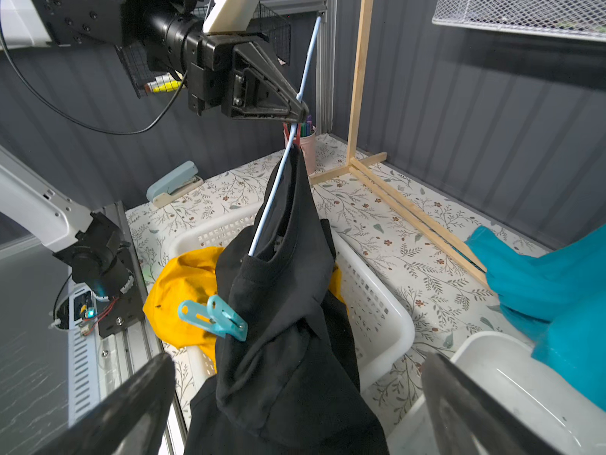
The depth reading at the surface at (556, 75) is forty-five centimetres.
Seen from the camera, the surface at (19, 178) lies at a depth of thirty-four centimetres.
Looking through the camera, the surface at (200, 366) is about thirty centimetres away.
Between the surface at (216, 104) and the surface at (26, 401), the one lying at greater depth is the surface at (26, 401).
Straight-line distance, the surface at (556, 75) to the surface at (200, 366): seventy-one centimetres.
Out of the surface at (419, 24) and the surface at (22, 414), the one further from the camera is the surface at (419, 24).
